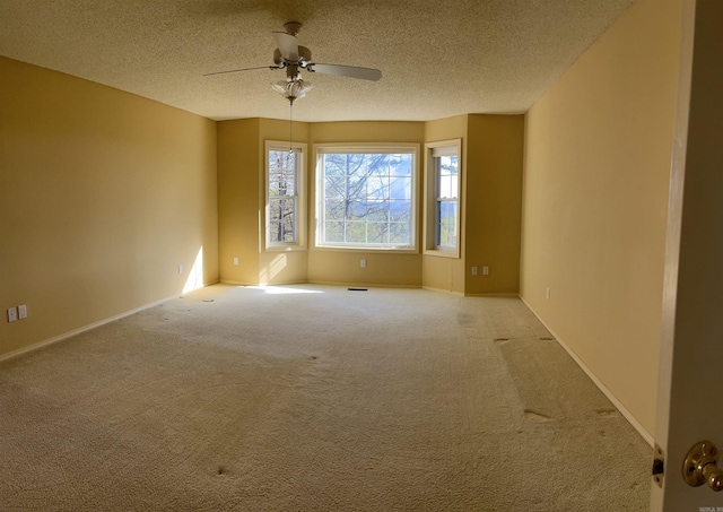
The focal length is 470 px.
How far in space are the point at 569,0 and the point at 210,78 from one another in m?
3.21

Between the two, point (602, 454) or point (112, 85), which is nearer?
point (602, 454)

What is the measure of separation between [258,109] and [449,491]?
5.24 m

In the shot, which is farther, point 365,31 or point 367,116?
point 367,116

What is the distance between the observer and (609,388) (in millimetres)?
3012

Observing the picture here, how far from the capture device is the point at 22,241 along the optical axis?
3850 mm

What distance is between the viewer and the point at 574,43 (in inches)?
135

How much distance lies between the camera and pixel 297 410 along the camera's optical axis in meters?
2.80

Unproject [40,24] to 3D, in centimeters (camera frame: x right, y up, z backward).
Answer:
(-213, 154, -309)

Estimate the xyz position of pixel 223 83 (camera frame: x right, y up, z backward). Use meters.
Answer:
(-1.38, 1.73, -4.65)

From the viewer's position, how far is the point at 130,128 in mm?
5090

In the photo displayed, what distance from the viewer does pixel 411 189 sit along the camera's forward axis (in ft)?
22.6

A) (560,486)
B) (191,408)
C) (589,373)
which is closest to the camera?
(560,486)

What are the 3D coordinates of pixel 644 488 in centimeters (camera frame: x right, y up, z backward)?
(123, -101, -202)

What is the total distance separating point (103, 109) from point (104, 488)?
395cm

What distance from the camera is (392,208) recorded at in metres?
7.02

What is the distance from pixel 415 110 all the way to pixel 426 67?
189 centimetres

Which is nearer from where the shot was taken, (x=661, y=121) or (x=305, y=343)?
(x=661, y=121)

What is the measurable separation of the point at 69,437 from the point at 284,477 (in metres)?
1.22

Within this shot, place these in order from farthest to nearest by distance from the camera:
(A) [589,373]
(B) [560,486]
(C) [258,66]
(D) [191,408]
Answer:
(C) [258,66] → (A) [589,373] → (D) [191,408] → (B) [560,486]

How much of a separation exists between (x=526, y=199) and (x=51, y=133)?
5.15m

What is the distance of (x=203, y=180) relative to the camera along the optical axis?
6629 mm

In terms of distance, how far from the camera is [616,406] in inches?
112
